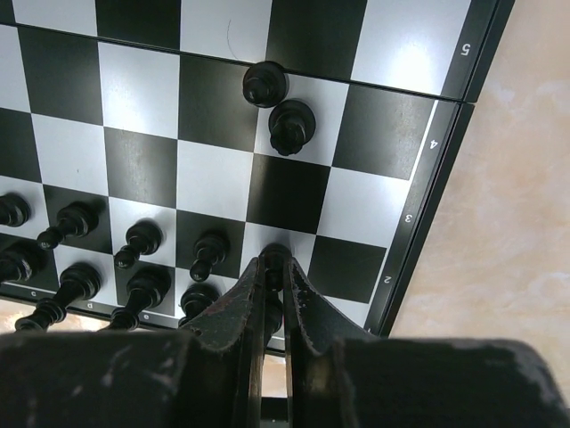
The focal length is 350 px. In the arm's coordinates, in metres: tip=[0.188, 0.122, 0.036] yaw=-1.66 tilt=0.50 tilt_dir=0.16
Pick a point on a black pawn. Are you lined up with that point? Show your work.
Black pawn: pixel (143, 235)
Spot straight below the gripper: (277, 259)
Gap right in the image: about -0.061 m
Gap up in the image: about 0.008 m
Image right, in the arm's axes = (cos(yaw), sin(yaw)) = (cos(-1.66), sin(-1.66)) = (-0.089, -0.996)
Image up, in the arm's axes = (-sin(yaw), cos(yaw)) = (0.996, -0.089)
Move = gap right * image right + gap up * image up = -0.061 * (-0.089, -0.996) + 0.008 * (0.996, -0.089) = (0.013, 0.060) m
New position = tip + move = (0.188, 0.122) + (0.013, 0.060) = (0.201, 0.182) m
Length of the move = sqrt(0.013^2 + 0.060^2) = 0.061 m
Lined up (within 0.02 m)? 0.061 >= 0.02, so no
